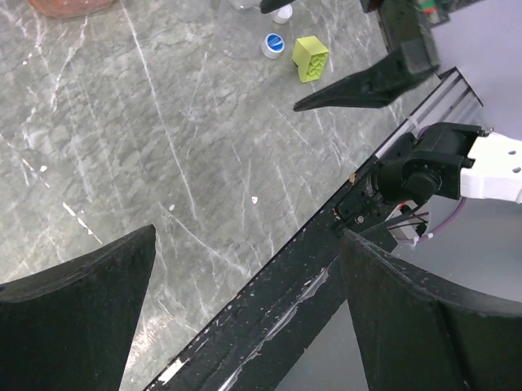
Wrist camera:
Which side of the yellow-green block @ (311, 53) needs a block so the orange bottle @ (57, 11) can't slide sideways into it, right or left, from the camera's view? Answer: left
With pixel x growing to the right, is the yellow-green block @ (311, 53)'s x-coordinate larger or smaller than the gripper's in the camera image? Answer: larger
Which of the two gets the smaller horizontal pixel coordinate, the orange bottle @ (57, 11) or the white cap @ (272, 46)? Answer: the orange bottle
